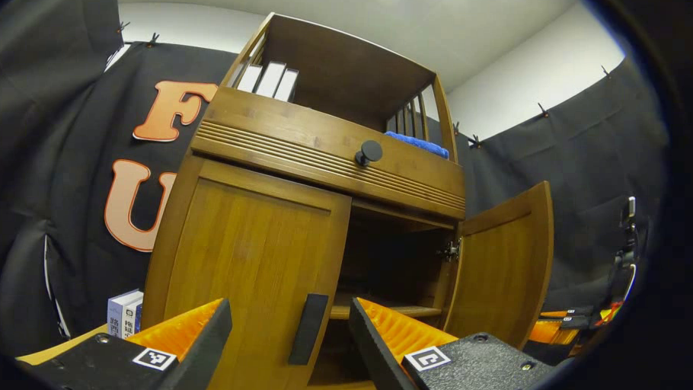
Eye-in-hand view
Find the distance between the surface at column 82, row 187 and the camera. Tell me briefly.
The distance from the camera to the surface at column 82, row 187 is 43.9 cm.

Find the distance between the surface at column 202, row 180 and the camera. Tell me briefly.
The distance from the camera to the surface at column 202, row 180 is 30.4 cm.

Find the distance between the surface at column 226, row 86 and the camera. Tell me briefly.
The distance from the camera to the surface at column 226, row 86 is 38.5 cm.

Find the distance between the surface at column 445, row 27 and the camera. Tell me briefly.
The distance from the camera to the surface at column 445, row 27 is 161.0 cm.

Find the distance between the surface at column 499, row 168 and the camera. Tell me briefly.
The distance from the camera to the surface at column 499, row 168 is 113.6 cm.

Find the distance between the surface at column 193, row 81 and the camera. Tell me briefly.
The distance from the camera to the surface at column 193, row 81 is 72.1 cm.

